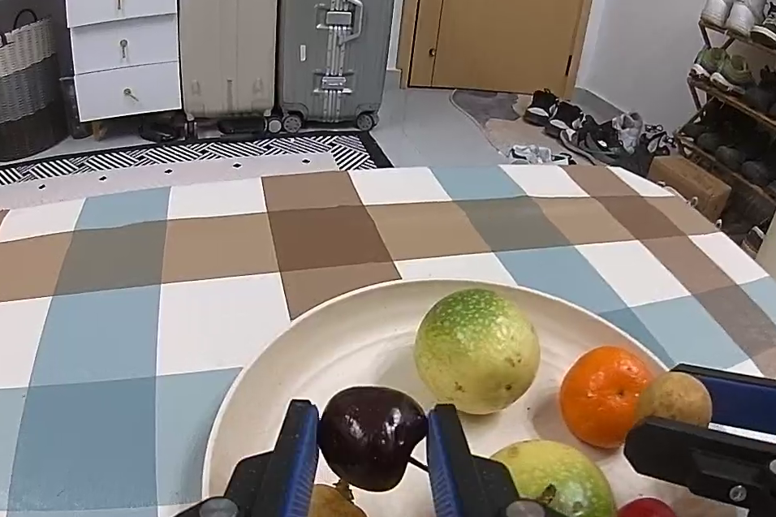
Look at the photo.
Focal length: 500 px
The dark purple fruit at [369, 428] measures 2.5 cm across.
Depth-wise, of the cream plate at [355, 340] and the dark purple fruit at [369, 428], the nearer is the dark purple fruit.
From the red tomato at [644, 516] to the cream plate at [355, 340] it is 15.4 cm.
